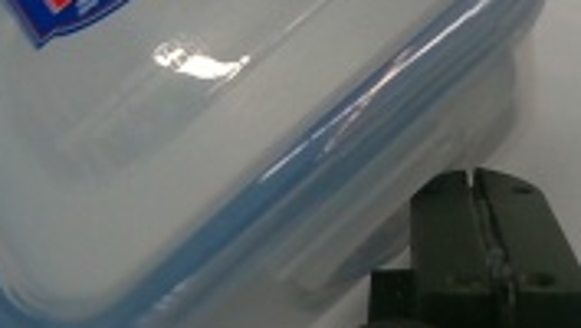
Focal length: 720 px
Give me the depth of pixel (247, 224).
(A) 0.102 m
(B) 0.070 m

(A)

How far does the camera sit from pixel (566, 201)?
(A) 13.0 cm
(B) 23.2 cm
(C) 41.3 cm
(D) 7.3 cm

(A)

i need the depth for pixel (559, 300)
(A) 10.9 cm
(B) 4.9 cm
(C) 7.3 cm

(C)

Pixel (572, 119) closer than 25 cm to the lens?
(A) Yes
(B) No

(A)

